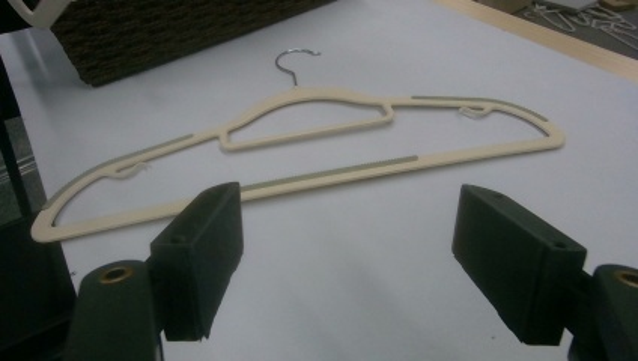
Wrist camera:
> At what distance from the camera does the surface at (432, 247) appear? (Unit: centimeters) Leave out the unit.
21.7
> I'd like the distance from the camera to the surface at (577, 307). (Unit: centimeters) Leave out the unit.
6.8
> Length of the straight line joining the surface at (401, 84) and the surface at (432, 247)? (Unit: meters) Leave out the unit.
0.183
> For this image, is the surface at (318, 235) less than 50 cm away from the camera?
yes
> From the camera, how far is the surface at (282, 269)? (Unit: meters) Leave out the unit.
0.209
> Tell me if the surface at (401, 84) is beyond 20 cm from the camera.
yes
